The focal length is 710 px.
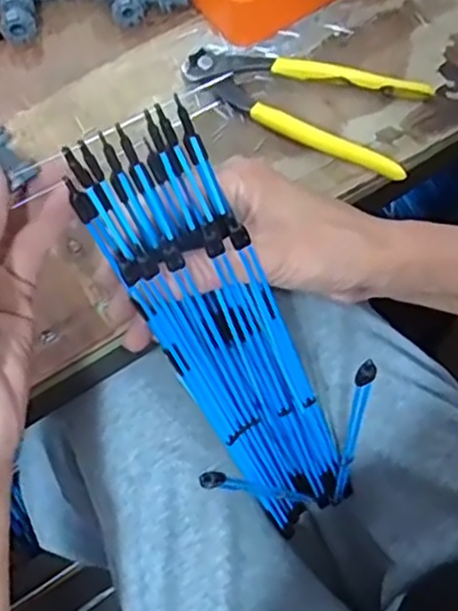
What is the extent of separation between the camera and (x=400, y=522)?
46.2 cm

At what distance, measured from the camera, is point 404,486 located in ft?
1.497

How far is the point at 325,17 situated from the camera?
1.631 feet

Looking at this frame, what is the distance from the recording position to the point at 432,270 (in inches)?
13.56

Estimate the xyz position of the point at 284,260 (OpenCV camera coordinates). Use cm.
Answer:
(2.6, -2.1, 32.4)

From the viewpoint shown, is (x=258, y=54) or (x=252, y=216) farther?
(x=258, y=54)

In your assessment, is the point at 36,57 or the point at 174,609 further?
the point at 36,57

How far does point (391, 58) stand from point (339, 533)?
332 millimetres

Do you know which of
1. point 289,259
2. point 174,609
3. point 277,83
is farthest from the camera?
point 277,83

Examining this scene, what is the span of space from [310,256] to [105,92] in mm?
231

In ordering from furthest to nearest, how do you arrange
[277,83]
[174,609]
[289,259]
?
1. [277,83]
2. [174,609]
3. [289,259]

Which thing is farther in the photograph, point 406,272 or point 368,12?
point 368,12

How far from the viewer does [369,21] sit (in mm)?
494

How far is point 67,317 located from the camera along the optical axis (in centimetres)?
42.3

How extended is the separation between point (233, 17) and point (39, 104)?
14.4 cm

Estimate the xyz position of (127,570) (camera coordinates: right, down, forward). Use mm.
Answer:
(-61, 159, 442)

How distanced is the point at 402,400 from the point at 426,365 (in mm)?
42

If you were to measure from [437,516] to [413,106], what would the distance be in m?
0.265

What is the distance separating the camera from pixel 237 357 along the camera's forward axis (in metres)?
0.391

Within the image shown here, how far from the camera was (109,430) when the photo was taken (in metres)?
0.444

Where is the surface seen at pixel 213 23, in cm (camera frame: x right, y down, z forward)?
(-1.1, -19.9, 49.2)

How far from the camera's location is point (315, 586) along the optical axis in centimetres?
46.4

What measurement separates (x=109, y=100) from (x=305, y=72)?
13.4 centimetres
